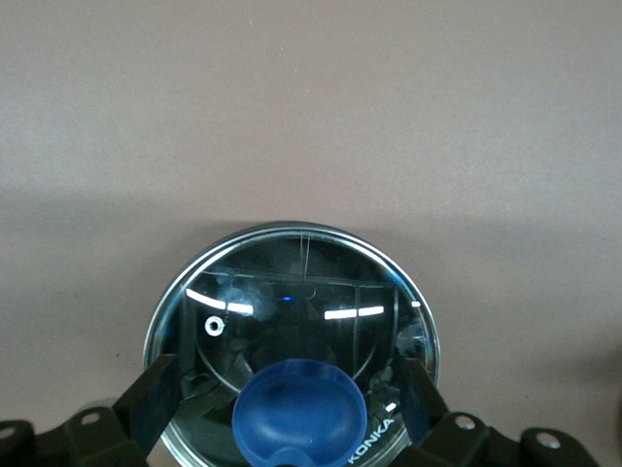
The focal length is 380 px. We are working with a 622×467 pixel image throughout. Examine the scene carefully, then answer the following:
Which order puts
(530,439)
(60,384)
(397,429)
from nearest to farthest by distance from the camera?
(530,439) < (397,429) < (60,384)

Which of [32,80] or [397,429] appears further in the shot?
[32,80]

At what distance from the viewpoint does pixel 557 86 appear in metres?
0.294

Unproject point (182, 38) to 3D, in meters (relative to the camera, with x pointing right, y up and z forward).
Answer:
(-0.095, 0.143, 0.269)

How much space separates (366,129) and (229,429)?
0.744ft

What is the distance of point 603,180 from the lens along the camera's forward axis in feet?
1.007

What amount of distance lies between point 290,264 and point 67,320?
0.193 meters

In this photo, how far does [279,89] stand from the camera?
0.279 meters

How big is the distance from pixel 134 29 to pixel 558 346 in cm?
42.0

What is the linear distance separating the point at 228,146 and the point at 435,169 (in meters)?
0.160

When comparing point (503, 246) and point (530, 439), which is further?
point (503, 246)

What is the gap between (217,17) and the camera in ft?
0.883

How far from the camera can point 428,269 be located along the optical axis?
30.5 centimetres

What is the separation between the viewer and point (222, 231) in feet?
0.946

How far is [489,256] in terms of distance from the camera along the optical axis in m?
0.307

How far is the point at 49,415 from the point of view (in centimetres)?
29.6

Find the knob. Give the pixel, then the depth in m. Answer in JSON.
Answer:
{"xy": [299, 414], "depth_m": 0.170}

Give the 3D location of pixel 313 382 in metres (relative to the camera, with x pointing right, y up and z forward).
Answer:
(0.000, -0.066, 0.170)
